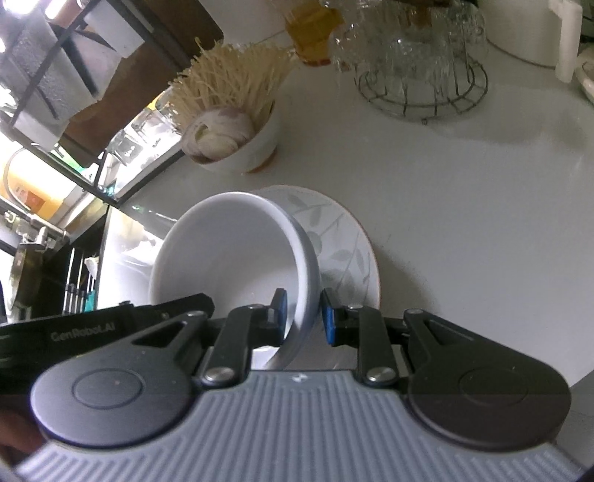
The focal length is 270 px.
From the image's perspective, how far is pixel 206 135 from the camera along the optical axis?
0.246 meters

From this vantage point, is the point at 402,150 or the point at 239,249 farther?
the point at 402,150

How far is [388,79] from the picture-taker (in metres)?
0.251

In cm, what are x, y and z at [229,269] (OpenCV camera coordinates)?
(-4.9, 2.9, 18.2)

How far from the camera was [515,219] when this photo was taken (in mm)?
180

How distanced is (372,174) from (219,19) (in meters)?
0.375

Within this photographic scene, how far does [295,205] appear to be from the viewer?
0.734ft

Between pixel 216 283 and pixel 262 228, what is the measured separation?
0.054 meters

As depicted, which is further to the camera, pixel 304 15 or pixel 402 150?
pixel 304 15

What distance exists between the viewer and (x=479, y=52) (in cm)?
26.6

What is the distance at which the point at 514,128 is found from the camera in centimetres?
20.9

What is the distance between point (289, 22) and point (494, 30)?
30.6 cm

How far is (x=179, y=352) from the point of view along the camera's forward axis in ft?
0.203

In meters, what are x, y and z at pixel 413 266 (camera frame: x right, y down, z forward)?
(0.091, 0.031, 0.206)

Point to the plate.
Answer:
[345, 241]

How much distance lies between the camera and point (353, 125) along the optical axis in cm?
29.6

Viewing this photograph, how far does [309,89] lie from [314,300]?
0.336 m

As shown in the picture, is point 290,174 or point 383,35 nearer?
point 383,35
